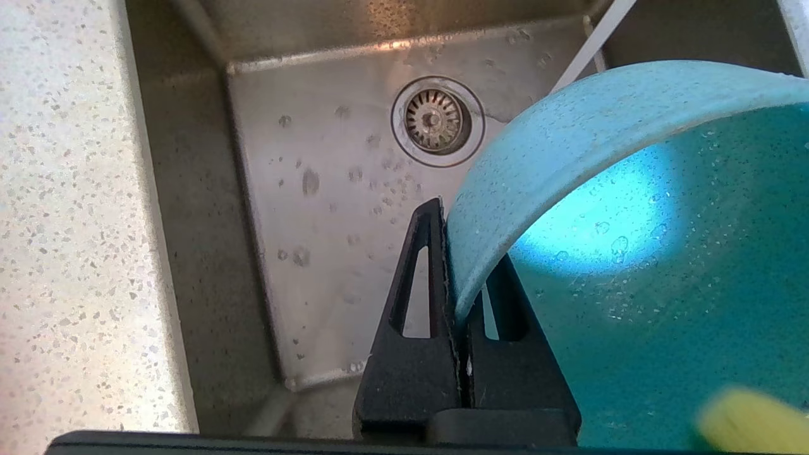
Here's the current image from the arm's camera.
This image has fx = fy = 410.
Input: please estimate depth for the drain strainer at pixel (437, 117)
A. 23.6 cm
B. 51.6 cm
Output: B
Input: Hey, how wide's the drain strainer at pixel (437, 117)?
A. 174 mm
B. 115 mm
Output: B
